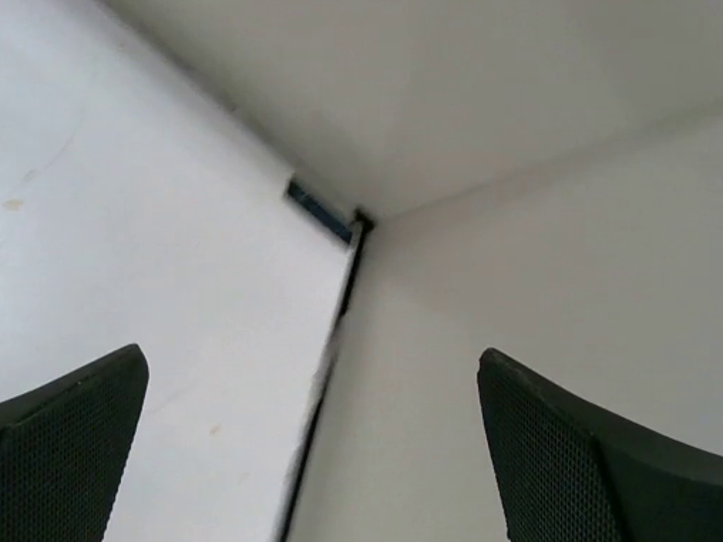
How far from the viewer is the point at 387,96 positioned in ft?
1.742

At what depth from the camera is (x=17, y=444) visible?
0.085 m

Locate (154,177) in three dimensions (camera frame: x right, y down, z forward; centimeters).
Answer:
(-18.5, -8.4, 49.2)

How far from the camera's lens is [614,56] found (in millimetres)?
448

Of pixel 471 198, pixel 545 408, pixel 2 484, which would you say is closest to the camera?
pixel 2 484

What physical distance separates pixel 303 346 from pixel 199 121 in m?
0.247

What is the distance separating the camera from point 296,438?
544 mm

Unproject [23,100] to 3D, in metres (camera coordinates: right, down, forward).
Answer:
(-0.262, -0.132, 0.422)

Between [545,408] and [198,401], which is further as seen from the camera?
[198,401]

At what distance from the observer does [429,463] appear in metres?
0.483

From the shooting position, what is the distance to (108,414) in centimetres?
11.9

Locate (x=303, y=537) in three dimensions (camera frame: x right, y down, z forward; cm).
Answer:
(-5.6, 26.0, 52.8)

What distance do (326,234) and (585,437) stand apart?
0.557 metres

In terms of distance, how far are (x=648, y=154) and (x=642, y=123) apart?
3.2cm

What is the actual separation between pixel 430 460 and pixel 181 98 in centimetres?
40.6

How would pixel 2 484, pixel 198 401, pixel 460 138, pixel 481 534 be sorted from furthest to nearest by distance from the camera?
pixel 460 138, pixel 198 401, pixel 481 534, pixel 2 484

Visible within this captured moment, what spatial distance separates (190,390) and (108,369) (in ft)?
1.218

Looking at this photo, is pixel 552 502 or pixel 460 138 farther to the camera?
pixel 460 138

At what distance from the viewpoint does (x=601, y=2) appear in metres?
0.415

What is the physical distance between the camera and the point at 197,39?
1.705ft

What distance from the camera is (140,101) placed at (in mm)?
496

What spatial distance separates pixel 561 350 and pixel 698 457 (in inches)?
15.26

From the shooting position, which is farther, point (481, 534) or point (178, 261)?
point (178, 261)
